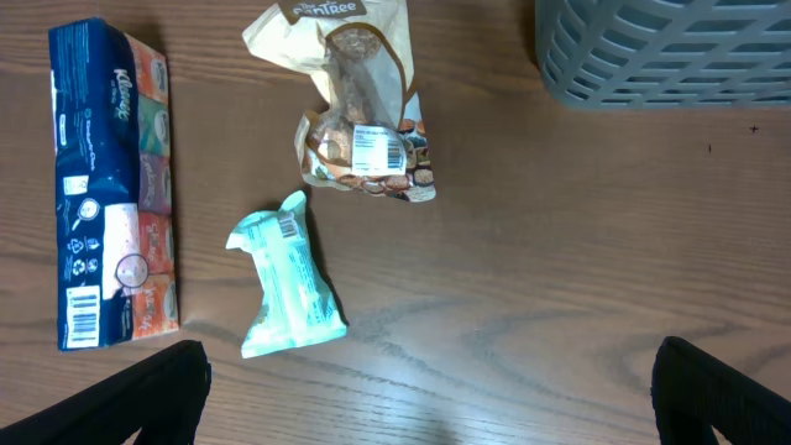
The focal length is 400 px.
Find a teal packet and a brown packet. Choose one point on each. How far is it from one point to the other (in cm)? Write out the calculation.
Teal packet: at (298, 322), depth ≈ 32.7 cm
Brown packet: at (339, 41), depth ≈ 33.0 cm
Gap across the image ≈ 23.3 cm
Depth gap = 33.0 − 32.7 = 0.3 cm
Straight-line distance = √(gap across the image² + depth gap²) = √(23.3² + 0.3²) = 23.3 cm
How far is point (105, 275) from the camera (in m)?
0.306
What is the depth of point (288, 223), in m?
0.330
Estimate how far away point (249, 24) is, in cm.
38.9
